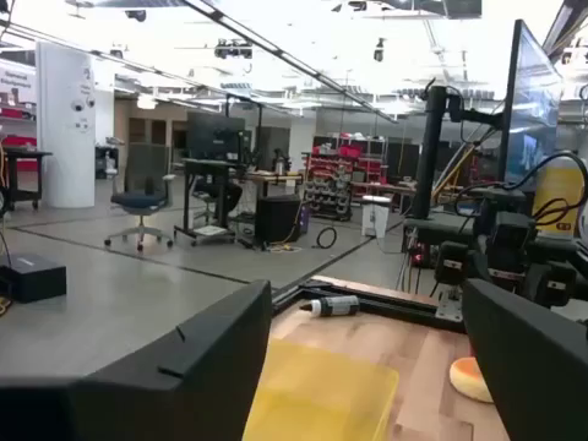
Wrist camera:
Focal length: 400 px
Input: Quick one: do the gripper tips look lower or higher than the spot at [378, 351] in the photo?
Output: higher
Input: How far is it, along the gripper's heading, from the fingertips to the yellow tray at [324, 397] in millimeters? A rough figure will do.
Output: ~289 mm
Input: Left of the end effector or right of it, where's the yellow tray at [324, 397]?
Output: left
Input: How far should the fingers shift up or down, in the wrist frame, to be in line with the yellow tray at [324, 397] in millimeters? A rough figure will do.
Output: down 311 mm
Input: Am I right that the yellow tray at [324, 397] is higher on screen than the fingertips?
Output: no
